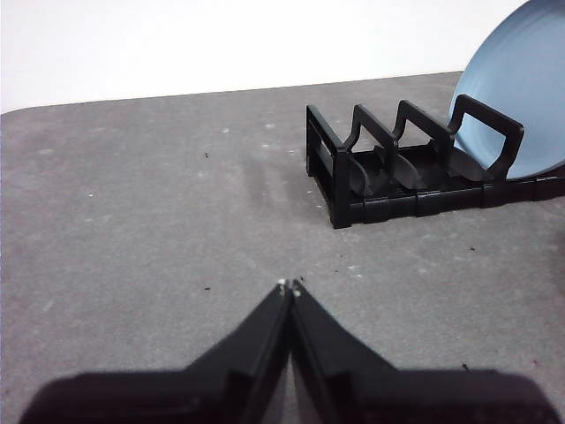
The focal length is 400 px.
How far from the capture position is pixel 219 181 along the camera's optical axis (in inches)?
17.73

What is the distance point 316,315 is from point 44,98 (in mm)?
774

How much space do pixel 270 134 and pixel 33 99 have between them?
448 millimetres

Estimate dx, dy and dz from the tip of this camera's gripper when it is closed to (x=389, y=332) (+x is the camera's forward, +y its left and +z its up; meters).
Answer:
(0.134, -0.067, -0.053)

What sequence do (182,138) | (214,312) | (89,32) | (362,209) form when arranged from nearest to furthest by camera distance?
(214,312) → (362,209) → (182,138) → (89,32)

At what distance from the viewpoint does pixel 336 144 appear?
0.334 meters

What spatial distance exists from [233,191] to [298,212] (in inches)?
3.22

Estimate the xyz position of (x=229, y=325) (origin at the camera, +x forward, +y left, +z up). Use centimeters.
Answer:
(27.4, 4.1, -7.7)

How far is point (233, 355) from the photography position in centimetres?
8.4

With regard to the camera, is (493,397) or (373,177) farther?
(373,177)

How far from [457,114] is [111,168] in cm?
40.6

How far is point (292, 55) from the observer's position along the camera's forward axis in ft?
2.459

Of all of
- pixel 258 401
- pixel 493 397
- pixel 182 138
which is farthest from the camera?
pixel 182 138

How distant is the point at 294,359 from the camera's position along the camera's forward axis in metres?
0.113

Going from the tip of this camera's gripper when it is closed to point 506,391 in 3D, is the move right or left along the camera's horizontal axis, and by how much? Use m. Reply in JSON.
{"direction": "right", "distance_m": 0.029}

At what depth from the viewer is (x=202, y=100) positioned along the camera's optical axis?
0.706 m

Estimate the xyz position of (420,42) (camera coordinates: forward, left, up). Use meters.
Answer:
(0.786, -0.256, 0.331)

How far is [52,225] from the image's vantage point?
1.250ft

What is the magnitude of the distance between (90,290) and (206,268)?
0.087m

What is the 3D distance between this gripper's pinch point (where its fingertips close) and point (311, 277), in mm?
183

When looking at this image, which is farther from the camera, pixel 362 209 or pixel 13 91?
pixel 13 91

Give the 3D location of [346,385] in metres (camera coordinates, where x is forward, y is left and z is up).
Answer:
(0.057, -0.008, -0.025)

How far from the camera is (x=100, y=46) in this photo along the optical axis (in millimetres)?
678

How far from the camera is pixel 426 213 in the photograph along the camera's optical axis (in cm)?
38.0

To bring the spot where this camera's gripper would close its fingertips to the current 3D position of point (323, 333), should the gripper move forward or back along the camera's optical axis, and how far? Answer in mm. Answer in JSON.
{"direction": "back", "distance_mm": 40}

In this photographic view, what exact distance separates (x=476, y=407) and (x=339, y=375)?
0.065 ft
